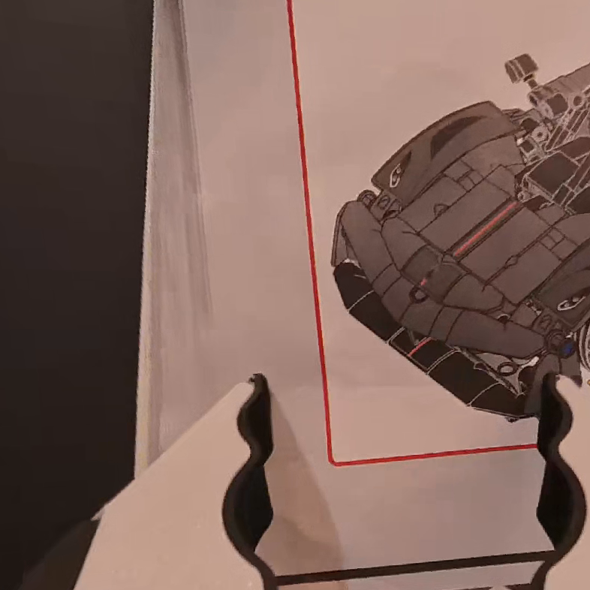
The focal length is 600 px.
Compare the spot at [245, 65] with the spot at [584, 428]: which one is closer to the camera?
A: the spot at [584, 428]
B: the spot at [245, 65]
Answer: A
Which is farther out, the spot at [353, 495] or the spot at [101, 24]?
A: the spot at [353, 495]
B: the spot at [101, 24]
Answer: B
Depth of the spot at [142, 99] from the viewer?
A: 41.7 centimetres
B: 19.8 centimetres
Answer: B
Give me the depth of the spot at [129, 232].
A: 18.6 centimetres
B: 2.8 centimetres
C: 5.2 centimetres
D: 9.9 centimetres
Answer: A
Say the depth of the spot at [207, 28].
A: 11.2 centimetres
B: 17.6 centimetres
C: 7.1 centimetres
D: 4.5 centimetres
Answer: B
